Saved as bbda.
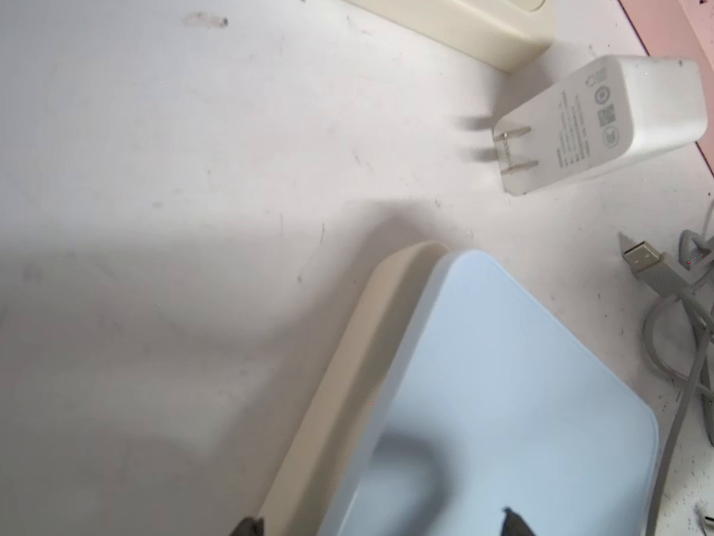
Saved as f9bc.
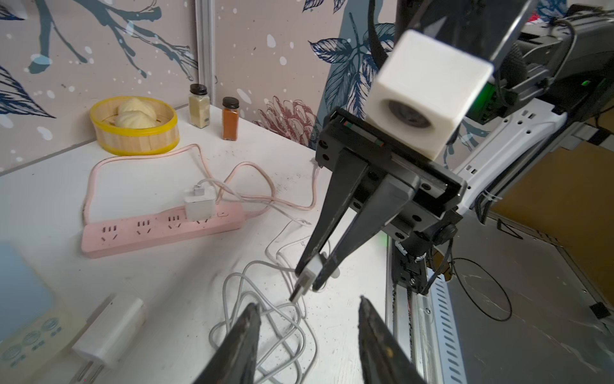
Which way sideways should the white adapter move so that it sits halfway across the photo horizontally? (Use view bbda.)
left
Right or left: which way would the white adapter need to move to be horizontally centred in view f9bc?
right
